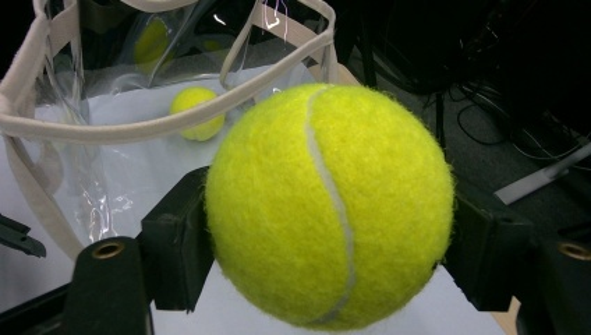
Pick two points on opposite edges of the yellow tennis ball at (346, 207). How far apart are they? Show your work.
True size ≈ 6.1 cm
Endpoints: (205, 197), (452, 216)
Apparent size = √((452 − 205)² + (216 − 197)²) = 248 px
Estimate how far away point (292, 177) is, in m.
0.063
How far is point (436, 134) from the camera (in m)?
1.432
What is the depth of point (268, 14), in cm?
35.9
